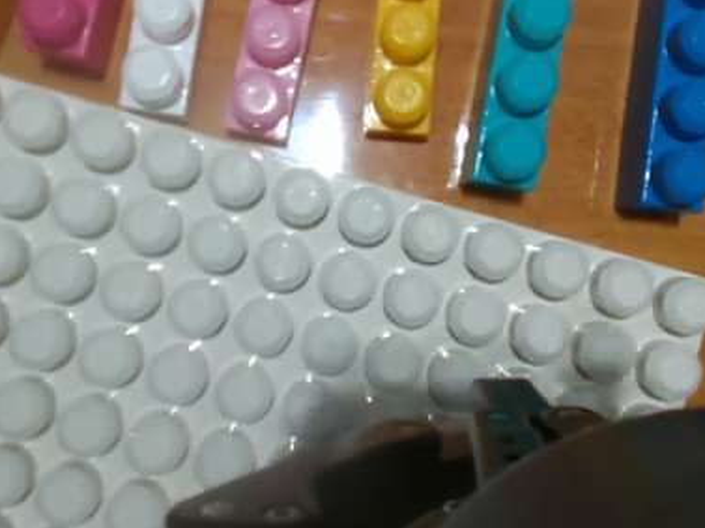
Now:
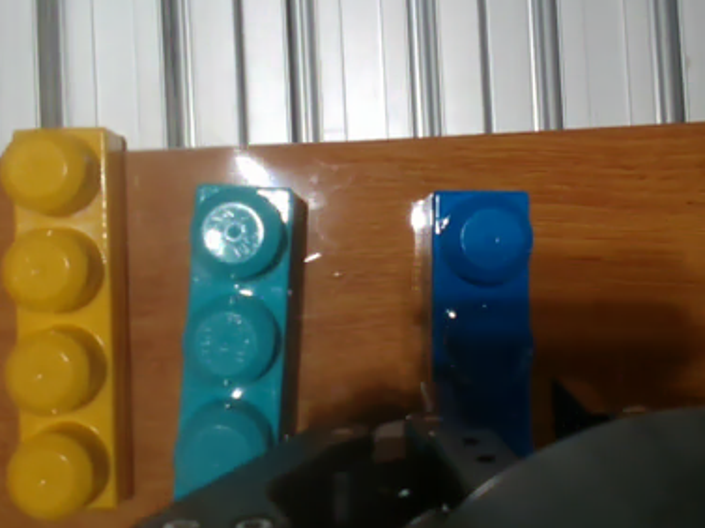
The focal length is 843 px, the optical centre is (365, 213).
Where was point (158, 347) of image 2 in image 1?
[454, 46]
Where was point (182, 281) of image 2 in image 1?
[479, 4]
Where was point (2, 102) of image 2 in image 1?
out of view
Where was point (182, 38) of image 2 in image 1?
out of view
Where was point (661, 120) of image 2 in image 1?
out of view
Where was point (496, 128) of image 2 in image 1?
out of view
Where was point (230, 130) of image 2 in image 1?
out of view
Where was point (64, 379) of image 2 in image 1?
[423, 32]
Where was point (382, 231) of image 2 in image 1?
out of view
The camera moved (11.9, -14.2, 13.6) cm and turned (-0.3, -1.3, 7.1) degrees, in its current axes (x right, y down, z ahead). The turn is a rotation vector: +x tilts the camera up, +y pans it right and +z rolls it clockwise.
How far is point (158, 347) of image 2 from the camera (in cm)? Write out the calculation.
In image 1: (454, 46)
Lens distortion: small
With the camera's turn undone = (454, 46) rotated by (0.3, 1.3, -7.1) degrees = (452, 30)
Shift in y = 30 - 347 = -317 px
Pixels from centre = 30 - 213 = -183 px
Depth = (focal length * move down - pixels from centre * move ahead) / shift = (843 * (-14.2) - (-183) * 13.6) / (-317) = (-11970.6 - (-2488.8)) / (-317) = -9481.8 / (-317) = 29.9 cm
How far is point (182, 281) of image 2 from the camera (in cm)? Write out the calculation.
In image 1: (479, 4)
Lens distortion: small
With the camera's turn undone = (479, 4) rotated by (0.3, 1.3, -7.1) degrees = (472, -15)
Shift in y = -15 - 281 = -296 px
Pixels from centre = -15 - 213 = -228 px
Depth = (focal length * move down - pixels from centre * move ahead) / shift = (843 * (-14.2) - (-228) * 13.6) / (-296) = (-11970.6 - (-3100.8)) / (-296) = -8869.8 / (-296) = 30.0 cm
